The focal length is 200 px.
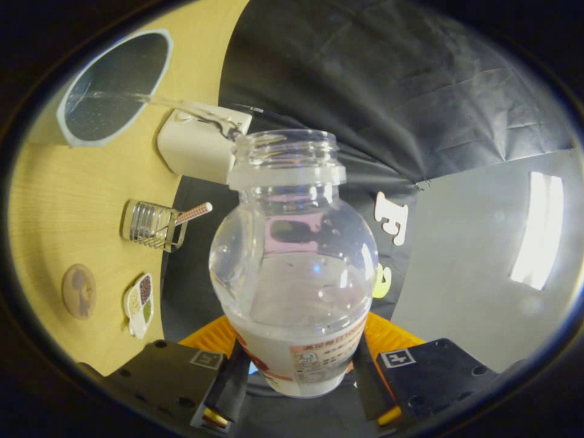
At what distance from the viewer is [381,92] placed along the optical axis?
0.536 m

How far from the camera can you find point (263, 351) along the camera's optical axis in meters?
0.067

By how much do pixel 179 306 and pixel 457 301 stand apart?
65.34 inches

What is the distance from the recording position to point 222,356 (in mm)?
64

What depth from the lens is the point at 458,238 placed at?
102.0 cm

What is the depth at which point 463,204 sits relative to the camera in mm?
1015

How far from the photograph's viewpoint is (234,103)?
2.310ft

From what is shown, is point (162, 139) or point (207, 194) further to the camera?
point (207, 194)

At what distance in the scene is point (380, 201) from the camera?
107.3 cm

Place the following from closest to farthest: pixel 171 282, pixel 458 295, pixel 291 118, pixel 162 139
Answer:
pixel 162 139 → pixel 171 282 → pixel 291 118 → pixel 458 295

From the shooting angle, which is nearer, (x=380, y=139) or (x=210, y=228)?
(x=210, y=228)

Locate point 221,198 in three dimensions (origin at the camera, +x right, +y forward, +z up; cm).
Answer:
(-26.2, 70.4, 8.7)

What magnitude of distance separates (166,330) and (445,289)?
1665 mm

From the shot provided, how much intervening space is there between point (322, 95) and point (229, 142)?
1.841 feet

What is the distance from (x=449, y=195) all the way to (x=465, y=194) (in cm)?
13.8

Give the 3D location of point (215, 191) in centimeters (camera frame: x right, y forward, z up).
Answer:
(-28.6, 69.7, 11.6)

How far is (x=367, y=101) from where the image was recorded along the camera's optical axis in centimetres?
61.1

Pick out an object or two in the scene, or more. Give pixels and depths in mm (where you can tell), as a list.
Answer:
- striped straw [193,213]: 243 mm
- thin clear stream [179,105]
- round brown coaster [78,291]
- white cup [196,146]: 281 mm
- clear plastic bottle [295,262]
- wooden table [69,201]
